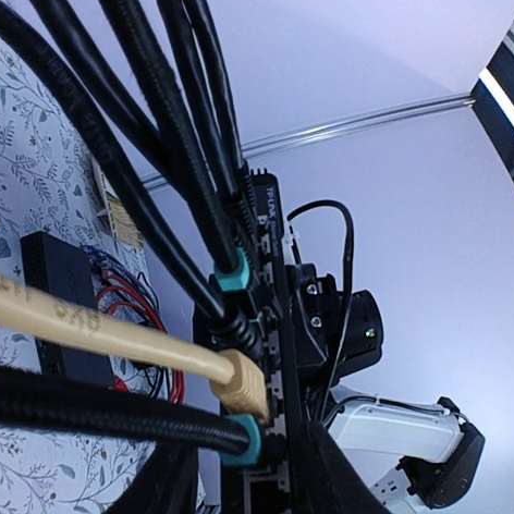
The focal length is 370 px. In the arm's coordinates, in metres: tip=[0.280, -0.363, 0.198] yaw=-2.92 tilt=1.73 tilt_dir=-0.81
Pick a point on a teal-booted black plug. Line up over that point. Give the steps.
Teal-booted black plug: pixel (245, 440)
Going straight down, the gripper lands at: (247, 435)
Error right in the image: about -0.009 m
Error up in the image: about -0.027 m
Image right, in the arm's axes = (cos(yaw), sin(yaw)) = (cos(-2.92), sin(-2.92)) = (-0.976, -0.220)
Image up, in the arm's axes = (-sin(yaw), cos(yaw)) = (0.220, -0.976)
Move = error right * image right + error up * image up = -0.009 * (-0.976, -0.220) + (-0.027) * (0.220, -0.976) = (0.003, 0.028) m
New position = tip + move = (0.280, -0.363) + (0.003, 0.028) = (0.283, -0.335) m
Distance to move = sqrt(0.003^2 + 0.028^2) = 0.028 m
Already lined up (within 0.02 m)? 0.028 >= 0.02, so no
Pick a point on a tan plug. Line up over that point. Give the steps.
Tan plug: pixel (247, 386)
Going straight down, the gripper lands at: (247, 435)
Error right in the image: about -0.018 m
Error up in the image: about -0.014 m (as if seen from straight overhead; perspective puts the point's pixel above the landing spot)
Image right, in the arm's axes = (cos(yaw), sin(yaw)) = (cos(-2.92), sin(-2.92)) = (-0.976, -0.220)
Image up, in the arm's axes = (-sin(yaw), cos(yaw)) = (0.220, -0.976)
Move = error right * image right + error up * image up = -0.018 * (-0.976, -0.220) + (-0.014) * (0.220, -0.976) = (0.014, 0.018) m
New position = tip + move = (0.280, -0.363) + (0.014, 0.018) = (0.294, -0.345) m
Distance to move = sqrt(0.014^2 + 0.018^2) = 0.023 m
Already lined up (within 0.02 m)? 0.023 >= 0.02, so no
